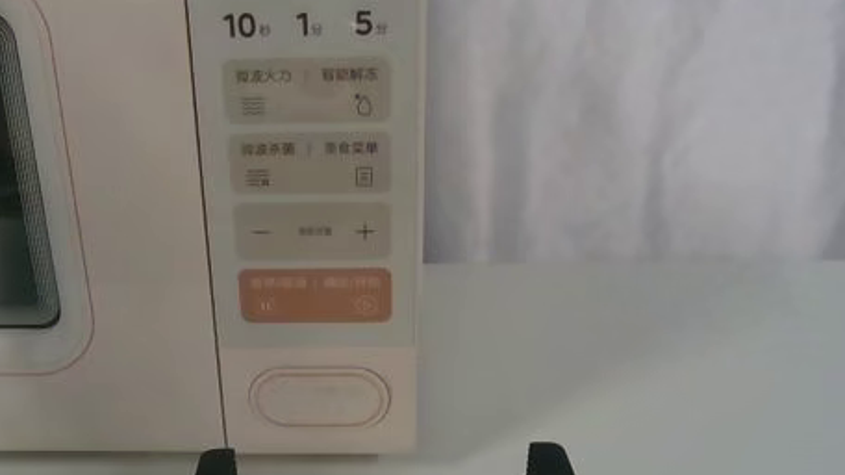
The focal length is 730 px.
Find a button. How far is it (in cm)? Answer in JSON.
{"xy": [288, 396], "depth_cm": 29.6}
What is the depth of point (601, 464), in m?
0.319
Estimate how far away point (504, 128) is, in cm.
57.7
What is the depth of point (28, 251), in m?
0.284
